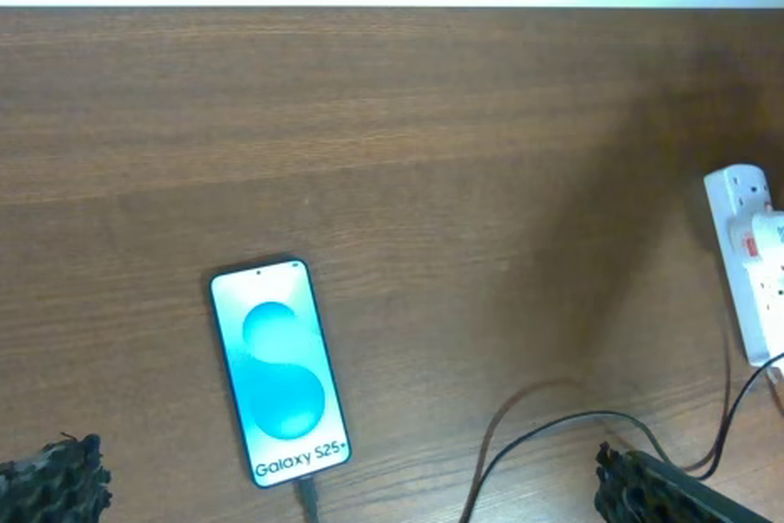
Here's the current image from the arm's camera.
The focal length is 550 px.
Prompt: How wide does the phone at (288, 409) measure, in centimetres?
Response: around 7 cm

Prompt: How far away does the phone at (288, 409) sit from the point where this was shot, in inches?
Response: around 16 in

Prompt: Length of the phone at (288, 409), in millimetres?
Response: around 159 mm

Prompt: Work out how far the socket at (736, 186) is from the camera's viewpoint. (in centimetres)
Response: around 55 cm

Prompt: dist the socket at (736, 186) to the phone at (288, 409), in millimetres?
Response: around 500 mm

